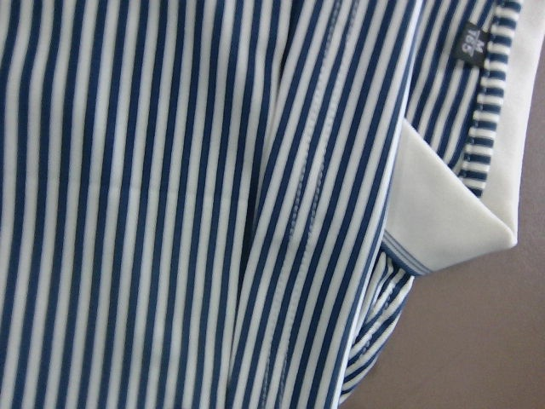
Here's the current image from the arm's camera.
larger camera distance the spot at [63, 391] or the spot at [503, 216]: spot at [503, 216]
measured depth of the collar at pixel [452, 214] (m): 0.149
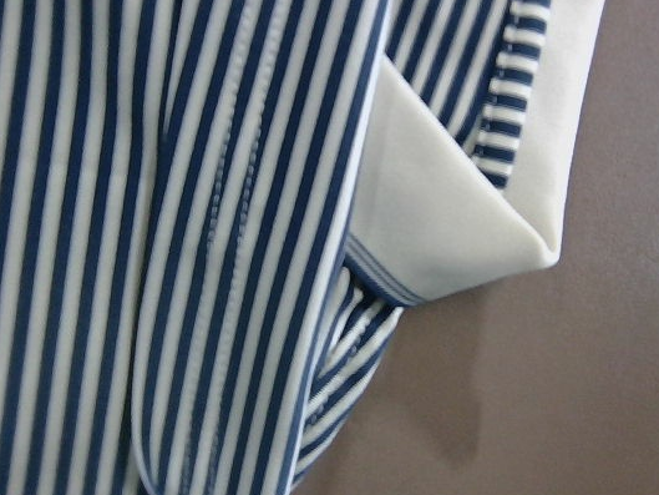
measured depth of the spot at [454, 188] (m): 0.141
